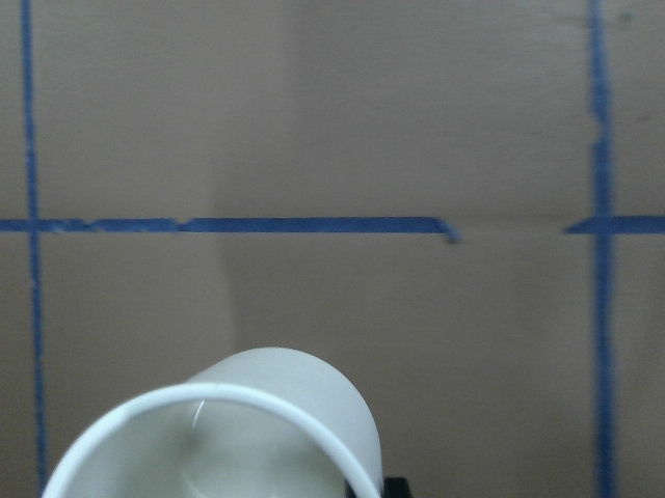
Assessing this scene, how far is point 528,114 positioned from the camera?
27.3 cm

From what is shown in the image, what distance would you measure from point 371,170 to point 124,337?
0.215m

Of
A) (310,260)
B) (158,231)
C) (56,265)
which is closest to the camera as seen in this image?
(310,260)

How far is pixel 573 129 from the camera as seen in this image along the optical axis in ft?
0.875

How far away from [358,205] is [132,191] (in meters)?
0.166

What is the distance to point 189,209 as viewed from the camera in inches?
13.06

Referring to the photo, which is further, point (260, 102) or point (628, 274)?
point (260, 102)

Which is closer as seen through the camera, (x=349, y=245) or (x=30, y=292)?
(x=349, y=245)

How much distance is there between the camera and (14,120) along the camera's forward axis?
370 millimetres

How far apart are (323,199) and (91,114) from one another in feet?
0.618

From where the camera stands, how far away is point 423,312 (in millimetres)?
291

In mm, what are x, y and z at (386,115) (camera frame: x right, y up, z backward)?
(32, 81, -294)

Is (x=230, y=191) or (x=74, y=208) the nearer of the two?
(x=230, y=191)

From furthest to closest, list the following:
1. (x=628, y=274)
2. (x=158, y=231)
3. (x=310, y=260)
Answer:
(x=158, y=231) > (x=310, y=260) > (x=628, y=274)

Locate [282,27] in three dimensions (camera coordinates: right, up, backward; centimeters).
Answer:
(-3.3, 14.3, -31.1)

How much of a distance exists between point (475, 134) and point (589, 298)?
113 mm

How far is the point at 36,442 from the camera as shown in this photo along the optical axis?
37.3 centimetres

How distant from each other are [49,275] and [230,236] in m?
0.154

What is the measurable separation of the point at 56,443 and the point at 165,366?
4.66 inches

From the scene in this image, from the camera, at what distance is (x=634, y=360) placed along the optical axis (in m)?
0.262

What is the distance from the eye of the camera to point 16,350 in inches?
14.75

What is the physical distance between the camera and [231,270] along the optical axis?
32.5 cm

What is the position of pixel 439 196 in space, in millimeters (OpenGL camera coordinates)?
(63, 30, -287)
